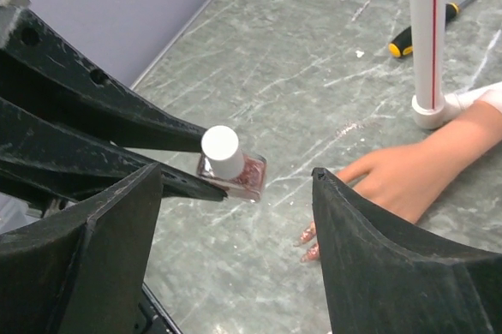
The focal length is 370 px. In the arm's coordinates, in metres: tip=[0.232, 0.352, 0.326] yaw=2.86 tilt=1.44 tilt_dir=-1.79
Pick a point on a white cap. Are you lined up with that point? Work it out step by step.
White cap: pixel (220, 141)
Going straight down, the gripper lands at: (366, 286)
Gap right in the image ≈ -0.006 m
Gap up in the image ≈ 0.015 m
Image right, in the arm's axes = (cos(yaw), sin(yaw)) = (cos(2.86), sin(2.86)) = (-0.961, 0.278)
Image up, in the arm's axes = (-sin(yaw), cos(yaw)) = (-0.278, -0.961)
Move = gap right * image right + gap up * image up = -0.006 * (-0.961, 0.278) + 0.015 * (-0.278, -0.961) = (0.002, -0.016) m
Target = tip + move = (0.232, 0.352) + (0.002, -0.016) = (0.234, 0.336) m
Distance to move = sqrt(0.002^2 + (-0.016)^2) = 0.016 m
Lined up (within 0.02 m)? 0.016 < 0.02, so yes
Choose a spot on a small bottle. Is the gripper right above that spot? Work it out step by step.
Small bottle: pixel (233, 169)
Going straight down, the gripper lands at: (366, 286)
Gap right in the image ≈ -0.008 m
Gap up in the image ≈ 0.010 m
Image right, in the arm's axes = (cos(yaw), sin(yaw)) = (cos(2.86), sin(2.86)) = (-0.961, 0.278)
Image up, in the arm's axes = (-sin(yaw), cos(yaw)) = (-0.278, -0.961)
Move = gap right * image right + gap up * image up = -0.008 * (-0.961, 0.278) + 0.010 * (-0.278, -0.961) = (0.005, -0.012) m
Target = tip + move = (0.232, 0.352) + (0.005, -0.012) = (0.237, 0.340) m
Distance to move = sqrt(0.005^2 + (-0.012)^2) = 0.013 m
Lined up (within 0.02 m)? 0.013 < 0.02, so yes
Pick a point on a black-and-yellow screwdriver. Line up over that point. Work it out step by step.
Black-and-yellow screwdriver: pixel (400, 46)
Going straight down, the gripper lands at: (366, 286)
Gap right in the image ≈ 0.092 m
Gap up in the image ≈ 0.281 m
Image right, in the arm's axes = (cos(yaw), sin(yaw)) = (cos(2.86), sin(2.86)) = (-0.961, 0.278)
Image up, in the arm's axes = (-sin(yaw), cos(yaw)) = (-0.278, -0.961)
Move = gap right * image right + gap up * image up = 0.092 * (-0.961, 0.278) + 0.281 * (-0.278, -0.961) = (-0.167, -0.244) m
Target = tip + move = (0.232, 0.352) + (-0.167, -0.244) = (0.065, 0.108) m
Distance to move = sqrt((-0.167)^2 + (-0.244)^2) = 0.296 m
Lined up already (within 0.02 m)? 0.296 >= 0.02, so no
